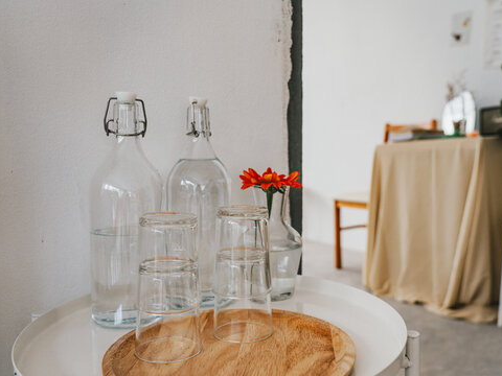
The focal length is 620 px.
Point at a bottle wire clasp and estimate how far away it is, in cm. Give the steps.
Pixel: (112, 119)
Opposite edges: (104, 118), (146, 122)
Size in pixels = √((146 − 104)² + (122 − 118)²) = 42 px
Physical size ≈ 6.4 cm
Distance from the camera = focal length × physical size / size in pixels = 620 × 6.4 / 42 = 94.5 cm
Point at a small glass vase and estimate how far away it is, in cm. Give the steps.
Pixel: (281, 244)
Opposite edges: (274, 193), (288, 298)
Size in pixels = √((288 − 274)² + (298 − 193)²) = 106 px
Physical size ≈ 17.3 cm
Distance from the camera = focal length × physical size / size in pixels = 620 × 17.3 / 106 = 101.2 cm
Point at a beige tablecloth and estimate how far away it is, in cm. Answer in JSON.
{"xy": [451, 228], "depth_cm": 240.1}
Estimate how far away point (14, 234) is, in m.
0.935
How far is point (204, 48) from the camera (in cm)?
109.0
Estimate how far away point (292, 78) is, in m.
1.213
